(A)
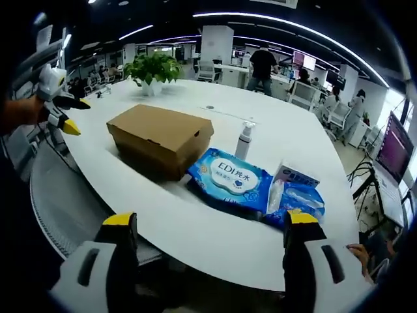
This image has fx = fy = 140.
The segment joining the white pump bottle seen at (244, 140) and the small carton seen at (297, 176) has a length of 157 millimeters.
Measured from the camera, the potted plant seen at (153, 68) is 661 millimeters away.
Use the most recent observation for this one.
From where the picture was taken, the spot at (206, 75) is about 3142 millimeters away.
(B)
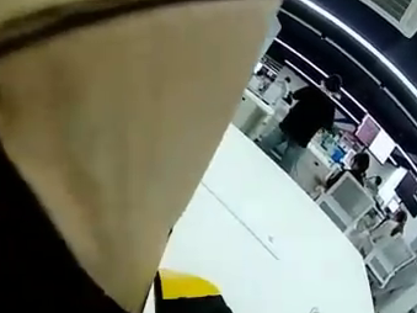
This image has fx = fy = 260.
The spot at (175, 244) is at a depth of 314 millimeters.
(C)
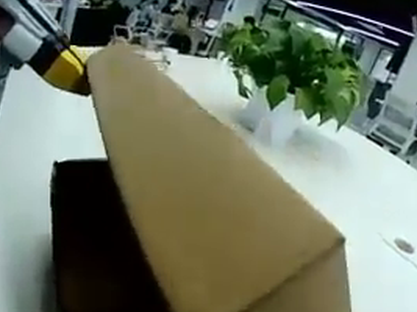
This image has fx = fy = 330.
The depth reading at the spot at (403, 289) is 371 millimeters.
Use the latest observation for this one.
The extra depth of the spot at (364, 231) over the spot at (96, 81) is 290 millimeters.
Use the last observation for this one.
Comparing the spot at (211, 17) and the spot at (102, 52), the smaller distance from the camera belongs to the spot at (102, 52).
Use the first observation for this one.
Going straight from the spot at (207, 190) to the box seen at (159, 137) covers 154 millimeters.
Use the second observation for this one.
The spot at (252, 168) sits 783 millimeters from the camera.
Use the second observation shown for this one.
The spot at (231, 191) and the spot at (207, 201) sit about 113 millimeters from each other.
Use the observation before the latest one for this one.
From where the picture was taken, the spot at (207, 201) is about 454 millimeters away.
